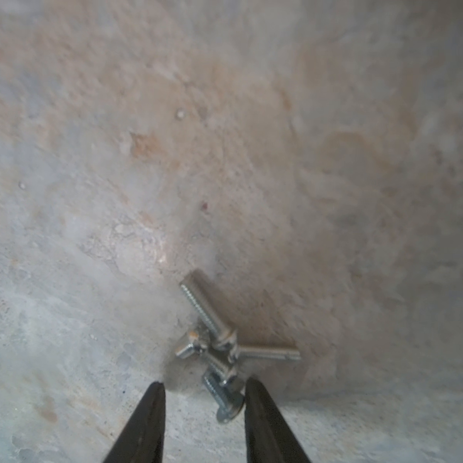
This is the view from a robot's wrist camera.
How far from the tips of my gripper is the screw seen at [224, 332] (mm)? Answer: 26 millimetres.
